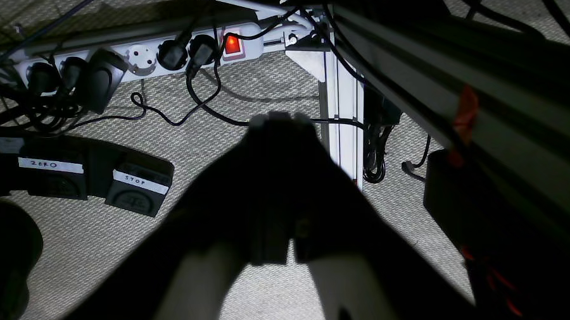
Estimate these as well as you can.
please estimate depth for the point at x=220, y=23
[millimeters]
402 millimeters
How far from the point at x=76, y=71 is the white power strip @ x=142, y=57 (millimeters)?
80 millimeters
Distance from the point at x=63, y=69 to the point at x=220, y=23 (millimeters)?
201 millimeters
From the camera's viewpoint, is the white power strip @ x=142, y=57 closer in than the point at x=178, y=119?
Yes
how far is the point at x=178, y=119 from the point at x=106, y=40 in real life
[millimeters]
143 millimeters
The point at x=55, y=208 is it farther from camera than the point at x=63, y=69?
Yes
